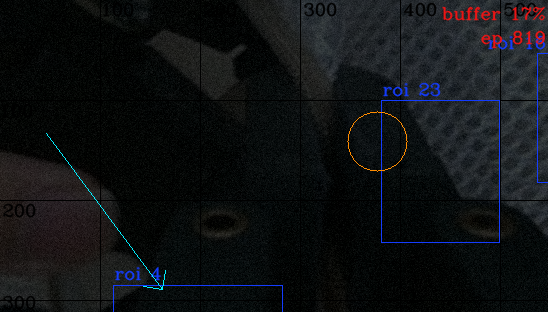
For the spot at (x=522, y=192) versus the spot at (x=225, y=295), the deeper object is the spot at (x=522, y=192).
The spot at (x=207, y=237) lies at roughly 8.5 cm from the camera.
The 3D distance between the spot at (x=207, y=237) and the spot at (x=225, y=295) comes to 1.1 cm.
